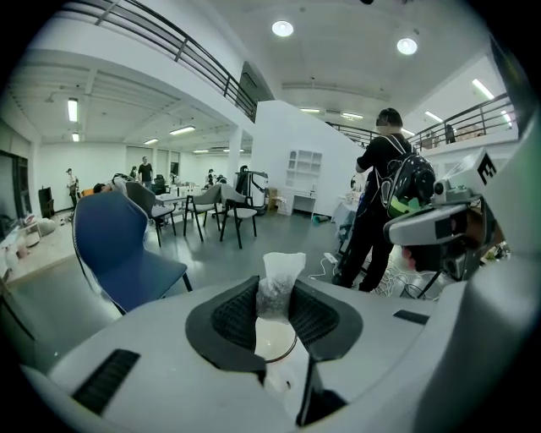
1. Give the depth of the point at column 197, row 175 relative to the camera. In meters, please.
7.83m.
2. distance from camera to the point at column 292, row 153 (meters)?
4.51m.
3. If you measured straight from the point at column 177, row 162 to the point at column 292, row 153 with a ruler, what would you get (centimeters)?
721cm.
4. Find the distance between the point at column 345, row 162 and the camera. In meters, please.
4.14m.
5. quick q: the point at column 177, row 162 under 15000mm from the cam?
Yep.
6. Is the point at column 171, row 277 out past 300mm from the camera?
Yep.
